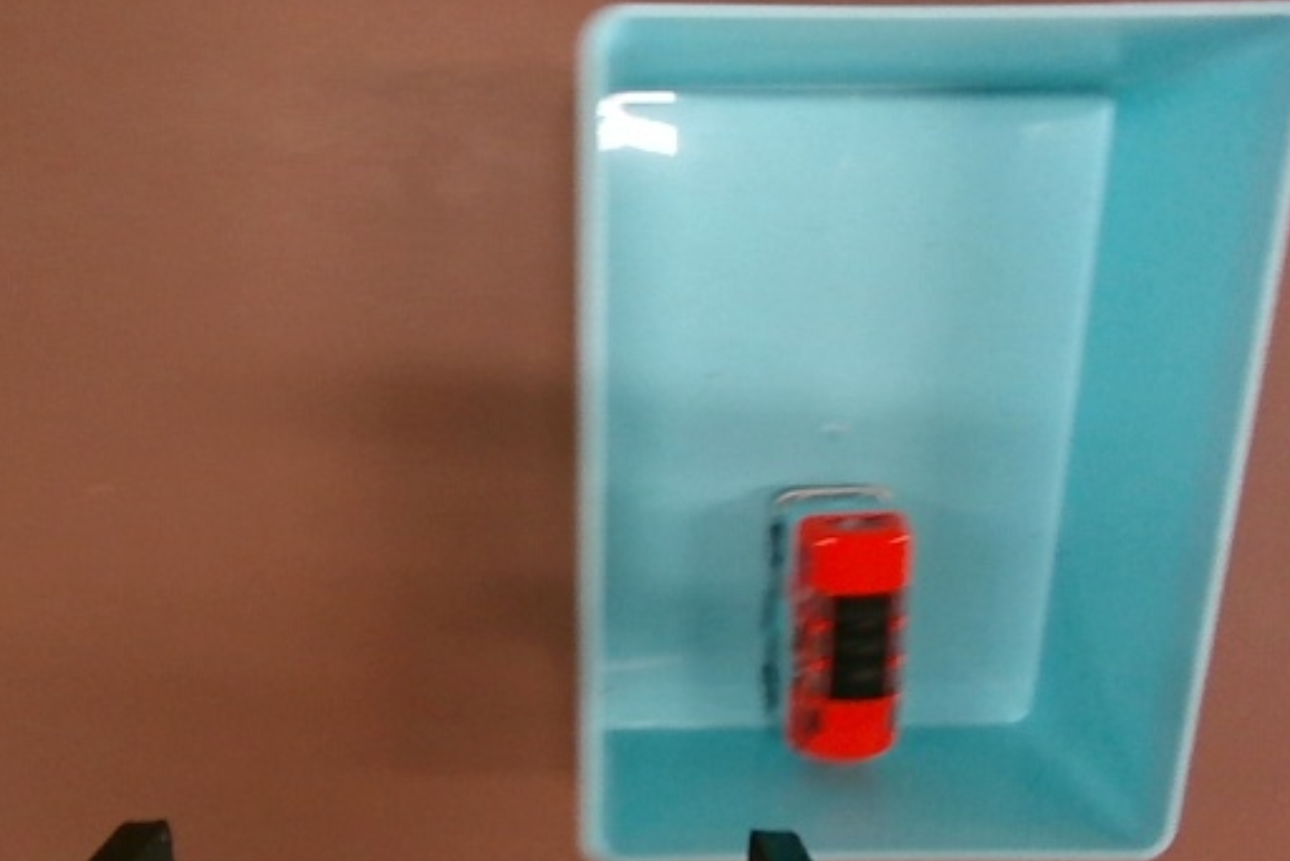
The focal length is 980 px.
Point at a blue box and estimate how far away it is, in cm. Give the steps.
Pixel: (591, 650)
Edges: (948, 9), (952, 860)
Size in pixels = √((952 - 948)² + (860 - 9)²) = 851 px
True size ≈ 32.4 cm
Depth = focal length · true size / size in pixels = 980 · 32.4 / 851 = 37.3 cm
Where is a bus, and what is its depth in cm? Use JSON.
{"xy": [849, 632], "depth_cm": 42.3}
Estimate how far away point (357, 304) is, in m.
0.437
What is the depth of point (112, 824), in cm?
49.5
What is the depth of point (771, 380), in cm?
44.6
